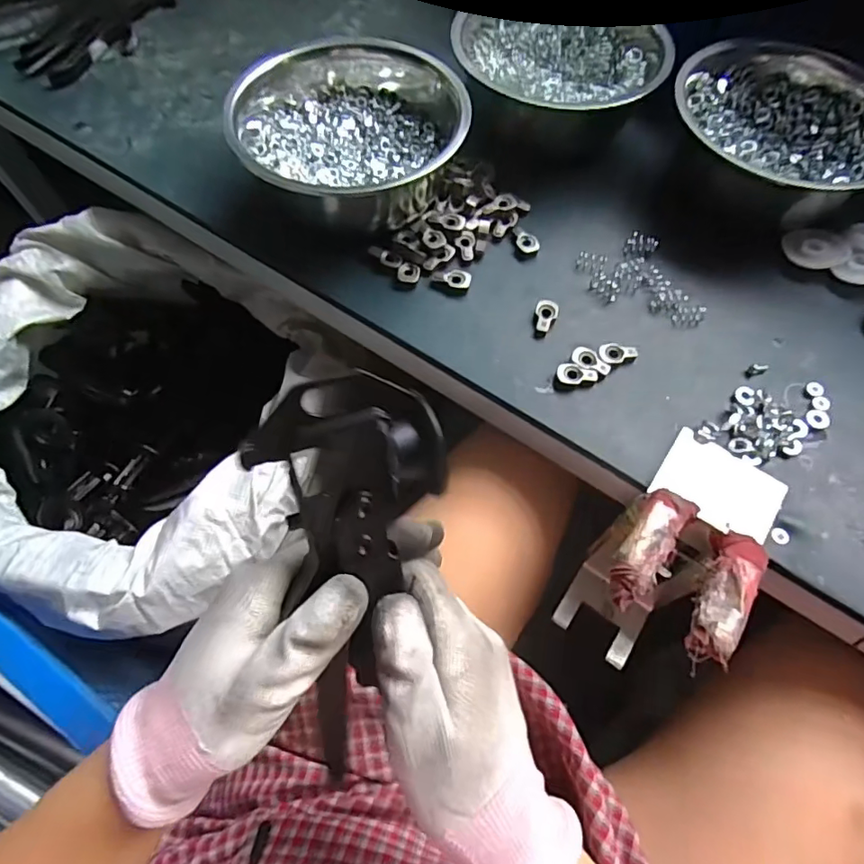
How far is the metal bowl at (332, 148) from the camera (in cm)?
42.9
